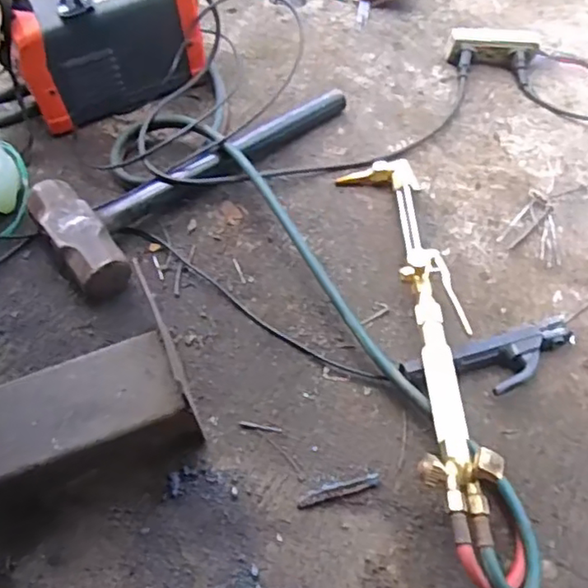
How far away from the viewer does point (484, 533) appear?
0.532 meters

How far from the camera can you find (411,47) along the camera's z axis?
95.9 centimetres

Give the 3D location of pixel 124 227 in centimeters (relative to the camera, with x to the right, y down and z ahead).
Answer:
(-20.6, -8.1, 76.0)

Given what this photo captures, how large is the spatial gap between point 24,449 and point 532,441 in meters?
0.483

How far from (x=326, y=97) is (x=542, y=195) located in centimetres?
31.2

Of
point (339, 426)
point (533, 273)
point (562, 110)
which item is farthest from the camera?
point (562, 110)

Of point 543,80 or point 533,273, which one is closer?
point 533,273

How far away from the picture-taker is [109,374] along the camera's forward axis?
0.587 m

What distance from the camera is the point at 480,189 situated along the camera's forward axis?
2.618 ft

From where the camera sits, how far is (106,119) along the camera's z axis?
87.3cm

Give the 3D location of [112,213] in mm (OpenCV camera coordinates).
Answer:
(-215, -95, 740)

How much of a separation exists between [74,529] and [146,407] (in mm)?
149

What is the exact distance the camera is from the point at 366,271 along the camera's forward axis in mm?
745

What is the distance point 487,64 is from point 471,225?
30.8 cm

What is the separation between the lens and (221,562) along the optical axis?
584 millimetres

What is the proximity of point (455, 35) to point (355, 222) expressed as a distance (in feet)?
1.172

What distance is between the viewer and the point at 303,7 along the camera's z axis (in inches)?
39.61

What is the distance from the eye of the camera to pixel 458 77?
2.986ft

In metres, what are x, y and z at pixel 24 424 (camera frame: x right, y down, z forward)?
(-0.244, 0.118, 0.566)

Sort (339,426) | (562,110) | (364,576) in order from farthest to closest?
(562,110), (339,426), (364,576)

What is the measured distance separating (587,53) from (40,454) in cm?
96.2

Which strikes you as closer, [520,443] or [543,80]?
[520,443]
